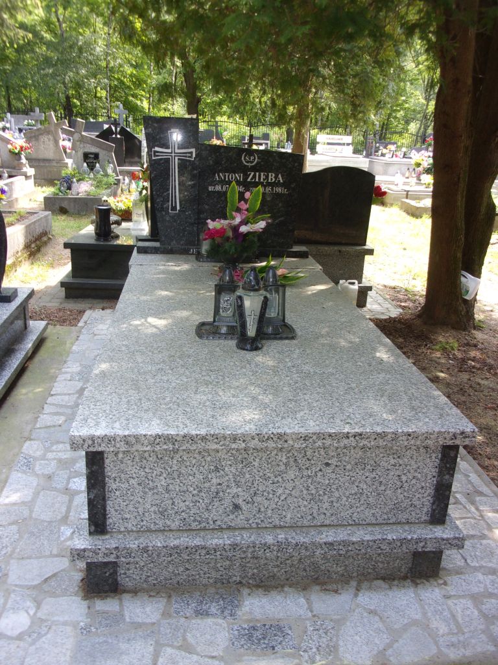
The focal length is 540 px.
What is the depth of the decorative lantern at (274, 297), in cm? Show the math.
Opposite edges: (273, 265), (273, 339)
True size: about 32.0 cm
Apparent size = 339 - 265 = 74 px
Distance = focal length * true size / apparent size = 540 * 32.0 / 74 = 233.5 cm
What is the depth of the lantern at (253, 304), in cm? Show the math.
Opposite edges: (251, 267), (251, 351)
True size: about 34.7 cm
Apparent size = 351 - 267 = 84 px
Distance = focal length * true size / apparent size = 540 * 34.7 / 84 = 223.1 cm
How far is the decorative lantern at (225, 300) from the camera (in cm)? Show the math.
Opposite edges: (227, 265), (224, 334)
True size: about 29.8 cm
Apparent size = sqrt((227 - 224)^2 + (334 - 265)^2) = 69 px
Distance = focal length * true size / apparent size = 540 * 29.8 / 69 = 233.2 cm
